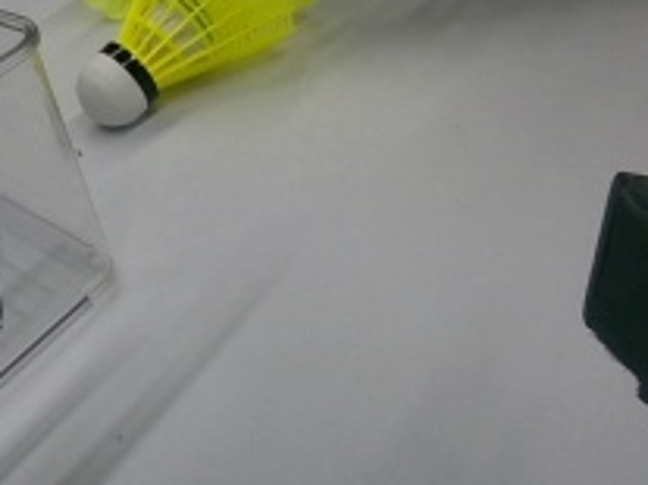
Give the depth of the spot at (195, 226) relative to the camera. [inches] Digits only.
8.2
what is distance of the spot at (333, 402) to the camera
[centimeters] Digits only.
16.3
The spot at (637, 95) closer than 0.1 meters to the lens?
no
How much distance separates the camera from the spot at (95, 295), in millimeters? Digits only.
188
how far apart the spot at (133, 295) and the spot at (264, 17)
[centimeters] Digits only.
12.5
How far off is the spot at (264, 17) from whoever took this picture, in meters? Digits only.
0.256
